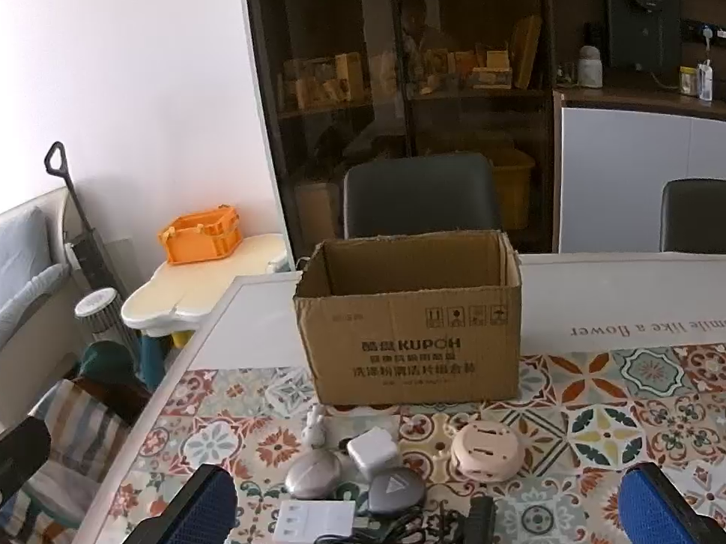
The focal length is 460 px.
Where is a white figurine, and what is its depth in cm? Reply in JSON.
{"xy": [316, 425], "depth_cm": 48.8}
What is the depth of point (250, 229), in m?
1.741
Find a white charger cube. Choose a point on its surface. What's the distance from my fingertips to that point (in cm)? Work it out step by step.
Where the fingertips would meet: pixel (431, 463), depth ≈ 12.9 cm
White charger cube: pixel (372, 452), depth ≈ 44.3 cm
Ahead = object depth - fingertip depth = 44.3 - 12.9 = 31.4 cm
Right of the fingertips ≈ -5.5 cm
Down from the fingertips ≈ 7.7 cm
Straight-line distance = sqrt(ahead^2 + right^2 + down^2) = sqrt(31.4^2 + (-5.5)^2 + 7.7^2) = 32.8 cm
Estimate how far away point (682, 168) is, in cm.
110.5
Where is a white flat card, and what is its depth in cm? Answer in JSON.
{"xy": [316, 521], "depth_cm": 39.0}
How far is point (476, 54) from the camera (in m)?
1.245
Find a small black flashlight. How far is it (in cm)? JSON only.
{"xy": [479, 536], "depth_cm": 35.5}
